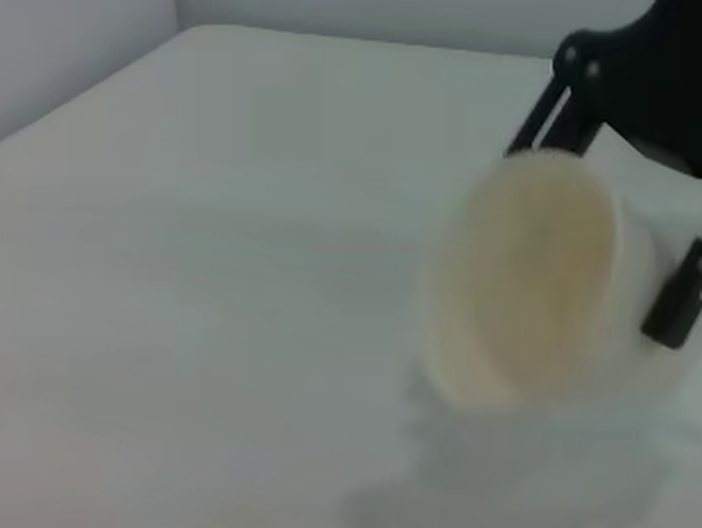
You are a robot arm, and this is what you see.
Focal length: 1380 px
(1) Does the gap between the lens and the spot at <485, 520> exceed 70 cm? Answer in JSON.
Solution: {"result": false}
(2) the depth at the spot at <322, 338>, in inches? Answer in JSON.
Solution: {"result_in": 22.6}
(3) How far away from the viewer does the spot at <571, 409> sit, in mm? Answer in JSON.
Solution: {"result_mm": 522}
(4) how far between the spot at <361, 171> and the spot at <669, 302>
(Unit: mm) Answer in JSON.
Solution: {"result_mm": 329}
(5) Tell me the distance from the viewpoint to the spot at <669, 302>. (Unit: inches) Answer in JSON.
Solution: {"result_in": 17.1}
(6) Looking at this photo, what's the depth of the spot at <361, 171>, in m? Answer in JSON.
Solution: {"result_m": 0.743}
